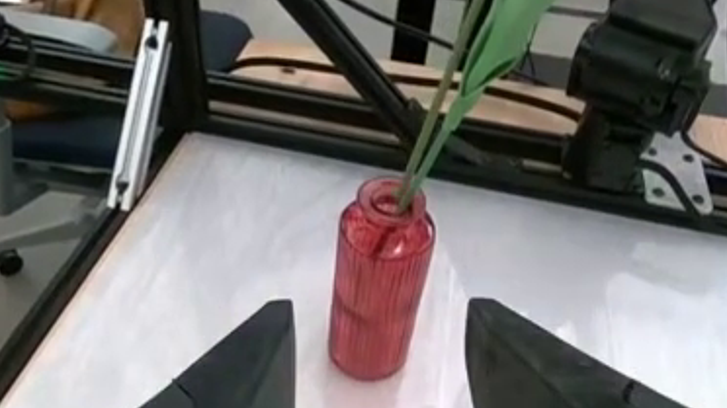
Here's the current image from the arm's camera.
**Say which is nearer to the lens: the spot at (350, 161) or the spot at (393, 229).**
The spot at (393, 229).

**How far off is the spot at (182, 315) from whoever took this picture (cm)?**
42.0 cm.

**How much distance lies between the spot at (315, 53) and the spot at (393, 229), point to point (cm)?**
38.1 cm.

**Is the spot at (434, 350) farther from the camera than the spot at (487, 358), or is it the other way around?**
The spot at (434, 350).

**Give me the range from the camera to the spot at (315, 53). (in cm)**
66.3 cm.

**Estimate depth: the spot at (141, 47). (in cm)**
49.2 cm.

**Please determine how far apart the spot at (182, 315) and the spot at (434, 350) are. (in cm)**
17.1 cm.

